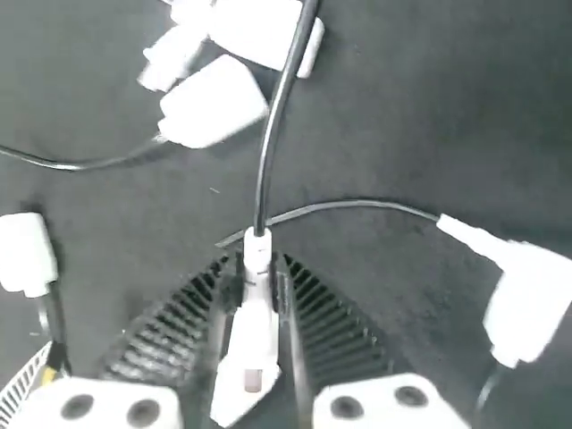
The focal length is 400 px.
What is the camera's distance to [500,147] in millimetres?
197

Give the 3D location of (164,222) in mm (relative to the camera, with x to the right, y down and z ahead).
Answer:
(-74, 9, 259)

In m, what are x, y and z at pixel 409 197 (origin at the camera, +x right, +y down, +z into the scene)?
(0.067, -0.005, 0.213)

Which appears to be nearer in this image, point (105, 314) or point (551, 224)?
point (551, 224)

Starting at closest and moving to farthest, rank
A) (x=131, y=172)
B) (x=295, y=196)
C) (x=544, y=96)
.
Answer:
1. (x=544, y=96)
2. (x=295, y=196)
3. (x=131, y=172)

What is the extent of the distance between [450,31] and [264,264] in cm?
15.1

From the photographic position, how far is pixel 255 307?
0.128 metres

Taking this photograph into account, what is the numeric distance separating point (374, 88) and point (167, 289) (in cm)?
17.7

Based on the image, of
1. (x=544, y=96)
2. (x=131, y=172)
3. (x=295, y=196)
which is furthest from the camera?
(x=131, y=172)

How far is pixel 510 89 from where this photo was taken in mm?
192

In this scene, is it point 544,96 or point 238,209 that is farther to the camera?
point 238,209

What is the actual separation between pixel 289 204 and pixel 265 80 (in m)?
0.070

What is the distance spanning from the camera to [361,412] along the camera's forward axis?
0.242 feet

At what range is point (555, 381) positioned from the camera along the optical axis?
0.204 m

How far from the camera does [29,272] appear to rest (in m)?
0.275

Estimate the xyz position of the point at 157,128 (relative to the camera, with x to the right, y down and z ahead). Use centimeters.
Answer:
(-7.6, -4.9, 25.0)

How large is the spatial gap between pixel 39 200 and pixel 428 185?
25.8cm

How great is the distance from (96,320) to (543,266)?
0.275 m

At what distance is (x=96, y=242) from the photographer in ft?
0.911

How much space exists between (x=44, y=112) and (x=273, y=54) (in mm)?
170

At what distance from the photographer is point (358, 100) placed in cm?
21.3

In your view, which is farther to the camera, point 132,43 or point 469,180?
point 132,43

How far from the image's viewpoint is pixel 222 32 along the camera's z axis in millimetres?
212
